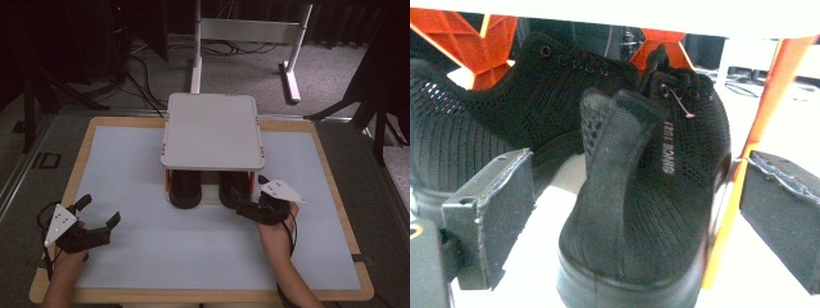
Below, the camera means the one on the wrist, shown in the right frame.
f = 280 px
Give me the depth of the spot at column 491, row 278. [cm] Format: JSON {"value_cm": 7.2}
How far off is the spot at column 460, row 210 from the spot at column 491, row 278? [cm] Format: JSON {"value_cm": 2.1}
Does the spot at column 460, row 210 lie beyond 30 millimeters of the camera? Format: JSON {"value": true}
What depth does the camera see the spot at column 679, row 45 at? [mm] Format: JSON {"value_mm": 314}
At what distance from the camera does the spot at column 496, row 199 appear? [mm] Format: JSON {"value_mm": 74}
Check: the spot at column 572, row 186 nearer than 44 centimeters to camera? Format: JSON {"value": true}
